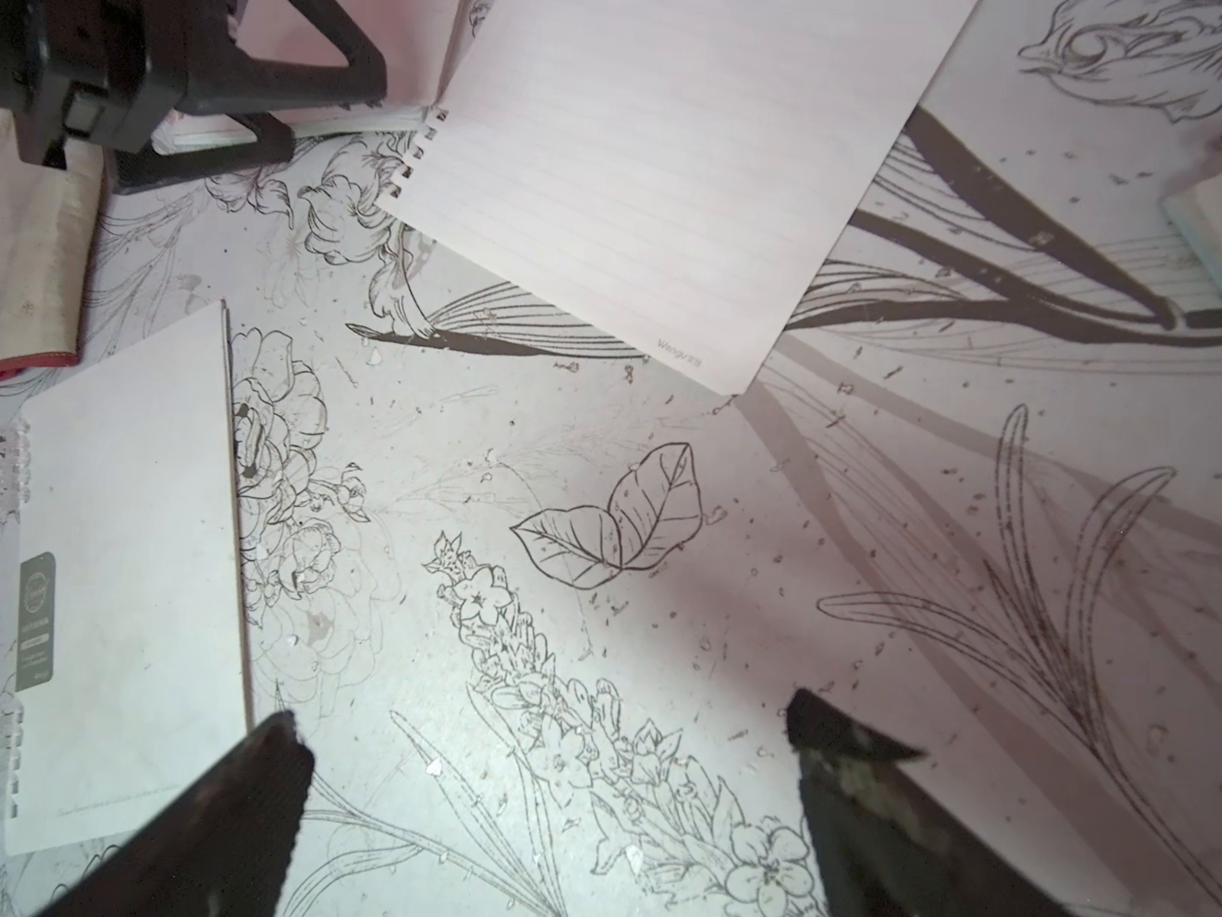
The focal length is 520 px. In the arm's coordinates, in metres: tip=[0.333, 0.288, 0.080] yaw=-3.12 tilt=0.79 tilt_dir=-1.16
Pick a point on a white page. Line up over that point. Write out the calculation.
White page: at (654, 154)
Going straight down, the gripper lands at: (631, 685)
Error right in the picture: about 0.017 m
Error up in the picture: about 0.170 m
Picture right, in the arm's axes = (cos(yaw), sin(yaw)) = (cos(-3.12), sin(-3.12)) = (-1.000, -0.022)
Picture up, in the arm's axes = (-sin(yaw), cos(yaw)) = (0.022, -1.000)
Move = error right * picture right + error up * picture up = 0.017 * (-1.000, -0.022) + 0.170 * (0.022, -1.000) = (-0.013, -0.170) m
Target = tip + move = (0.333, 0.288) + (-0.013, -0.170) = (0.320, 0.118) m
Distance to move = sqrt((-0.013)^2 + (-0.170)^2) = 0.170 m
Lined up before moving (within 0.02 m)? 0.170 >= 0.02, so no
